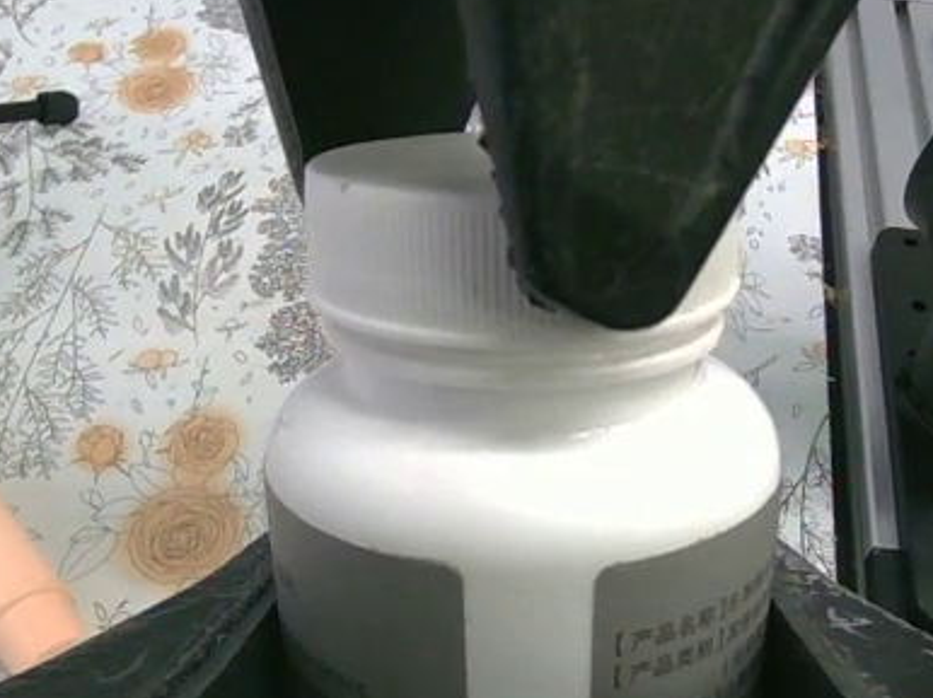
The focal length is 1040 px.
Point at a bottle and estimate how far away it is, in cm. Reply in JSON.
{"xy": [523, 469], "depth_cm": 8.1}
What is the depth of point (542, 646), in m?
0.083
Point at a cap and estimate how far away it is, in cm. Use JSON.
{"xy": [416, 291], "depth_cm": 7.9}
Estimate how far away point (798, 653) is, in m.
0.095
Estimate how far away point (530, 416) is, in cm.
8.1
